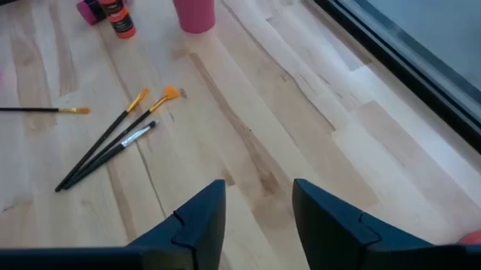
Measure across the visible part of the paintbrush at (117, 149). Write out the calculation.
True size ≈ 13.2 cm
Edge pixels: (66, 186), (157, 121)
Apparent size = √((157 − 66)² + (186 − 121)²) = 112 px
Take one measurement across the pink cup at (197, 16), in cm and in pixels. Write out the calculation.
True size ≈ 5.7 cm
Edge pixels: (178, 16), (214, 16)
Apparent size = 214 − 178 = 36 px
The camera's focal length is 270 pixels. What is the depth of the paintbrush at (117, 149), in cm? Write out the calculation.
Depth = focal length × true size ÷ apparent size = 270 × 13.2 ÷ 112 = 31.8 cm
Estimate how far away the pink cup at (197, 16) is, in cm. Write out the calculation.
Depth = focal length × true size ÷ apparent size = 270 × 5.7 ÷ 36 = 42.8 cm
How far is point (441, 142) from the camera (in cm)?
32.5
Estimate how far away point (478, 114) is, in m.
0.32
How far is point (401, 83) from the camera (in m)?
0.37
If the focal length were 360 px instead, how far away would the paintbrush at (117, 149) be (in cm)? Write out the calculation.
Depth = focal length × true size ÷ apparent size = 360 × 13.2 ÷ 112 = 42.4 cm
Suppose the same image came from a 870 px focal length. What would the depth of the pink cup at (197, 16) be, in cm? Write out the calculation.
Depth = focal length × true size ÷ apparent size = 870 × 5.7 ÷ 36 = 137.8 cm
